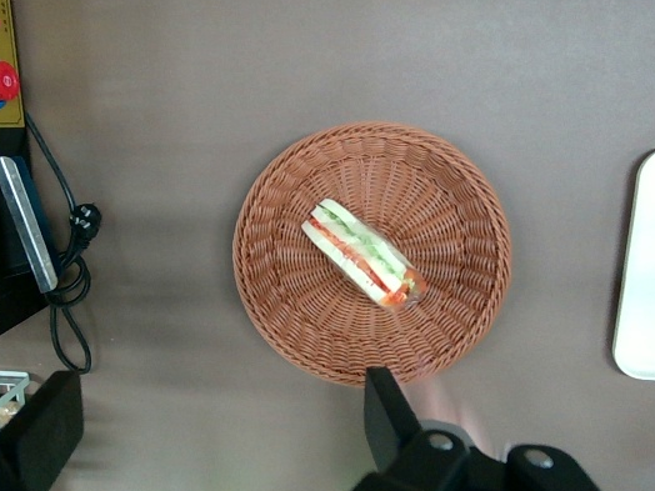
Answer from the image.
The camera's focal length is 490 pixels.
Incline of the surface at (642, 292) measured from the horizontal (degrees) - 1 degree
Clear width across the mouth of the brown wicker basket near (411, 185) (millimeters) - 273mm
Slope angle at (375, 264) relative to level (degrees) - 49 degrees
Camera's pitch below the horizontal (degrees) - 75 degrees
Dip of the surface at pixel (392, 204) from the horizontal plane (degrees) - 3 degrees
